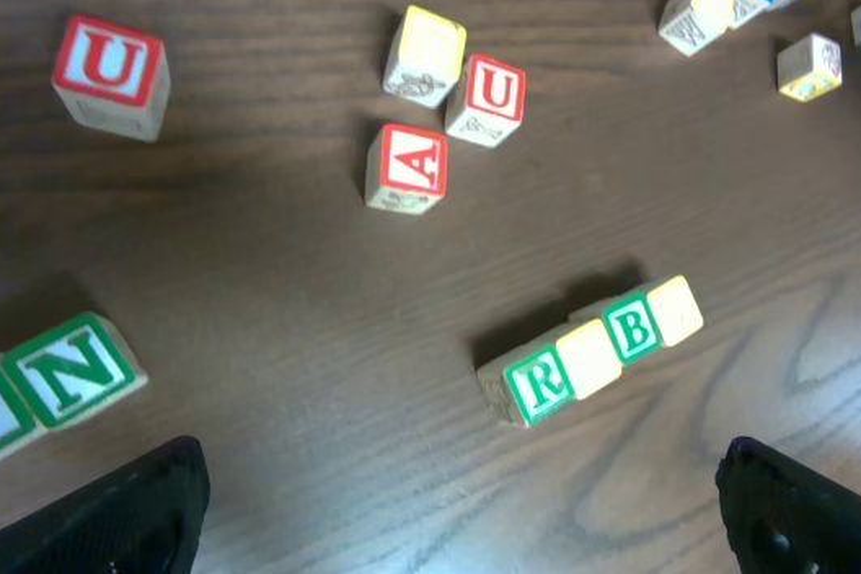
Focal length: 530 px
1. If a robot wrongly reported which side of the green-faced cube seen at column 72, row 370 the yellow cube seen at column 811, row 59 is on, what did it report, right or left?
Left
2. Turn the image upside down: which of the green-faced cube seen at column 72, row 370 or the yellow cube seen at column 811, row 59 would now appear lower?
The yellow cube
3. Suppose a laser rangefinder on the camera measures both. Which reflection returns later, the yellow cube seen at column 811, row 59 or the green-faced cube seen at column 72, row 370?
The yellow cube
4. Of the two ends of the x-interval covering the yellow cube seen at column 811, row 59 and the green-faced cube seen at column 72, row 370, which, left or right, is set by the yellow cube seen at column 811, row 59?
Right
